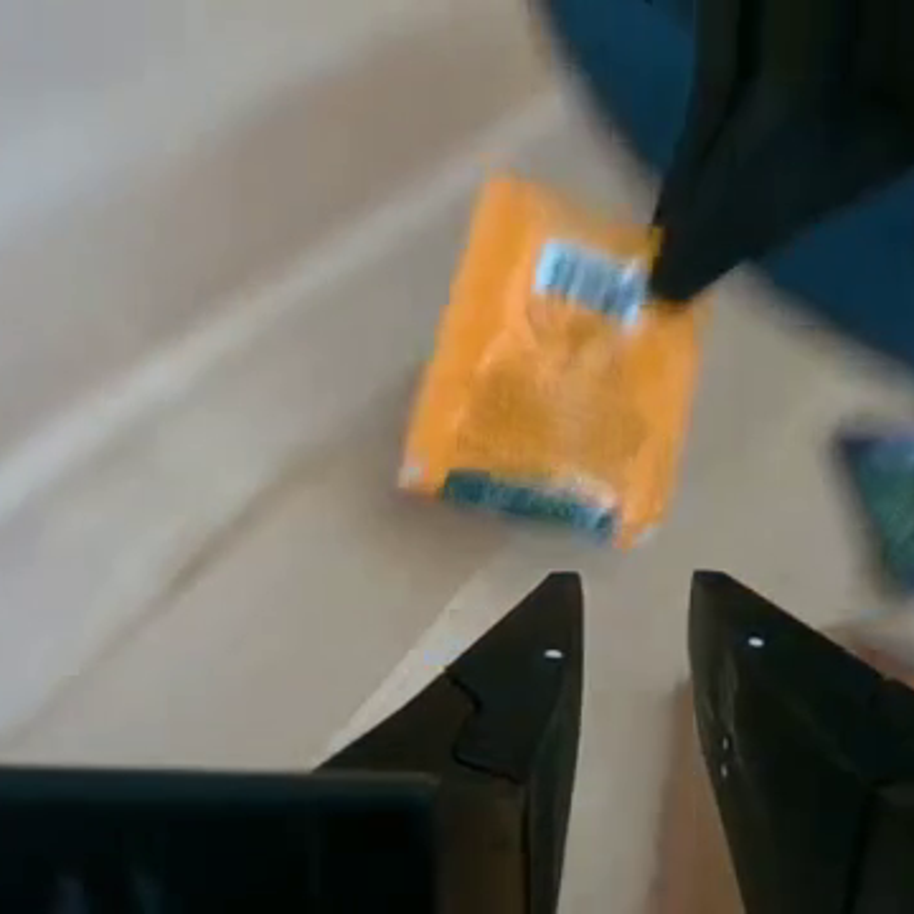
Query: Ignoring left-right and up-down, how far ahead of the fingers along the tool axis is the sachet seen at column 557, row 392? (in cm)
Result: Approx. 8.9 centimetres.
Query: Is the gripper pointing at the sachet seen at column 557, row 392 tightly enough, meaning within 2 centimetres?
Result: yep
